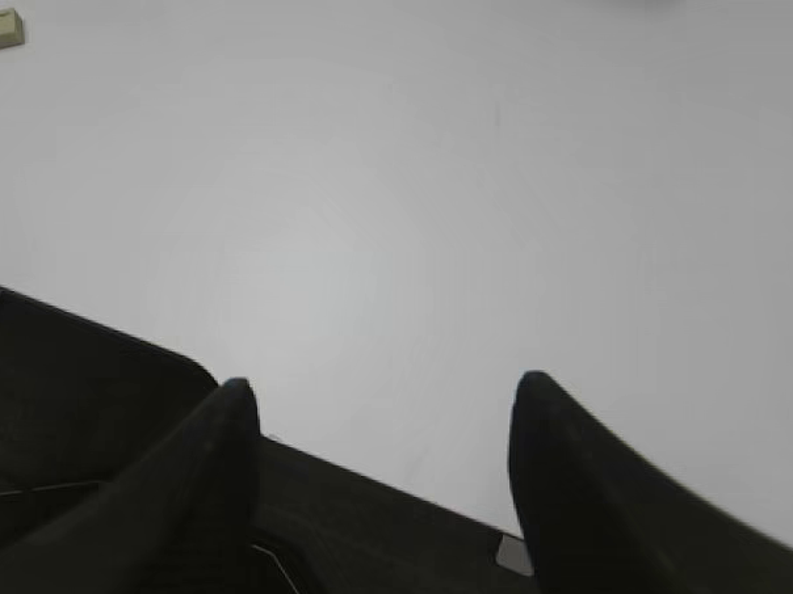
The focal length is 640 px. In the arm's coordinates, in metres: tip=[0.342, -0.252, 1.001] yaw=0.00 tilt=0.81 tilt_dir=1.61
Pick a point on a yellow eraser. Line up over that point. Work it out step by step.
Yellow eraser: pixel (0, 29)
Where the gripper would land: (402, 532)
Error right in the image ≈ -0.246 m
Error up in the image ≈ 0.285 m
Image right, in the arm's axes = (cos(yaw), sin(yaw)) = (cos(0.00), sin(0.00)) = (1.000, 0.000)
Image up, in the arm's axes = (-sin(yaw), cos(yaw)) = (0.000, 1.000)
Move = error right × image right + error up × image up = -0.246 × (1.000, 0.000) + 0.285 × (0.000, 1.000) = (-0.246, 0.285) m
New position = tip + move = (0.342, -0.252) + (-0.246, 0.285) = (0.096, 0.033) m
Length of the move = √((-0.246)² + 0.285²) = 0.376 m
Lined up before moving (within 0.02 m)? 0.376 ≥ 0.02, so no
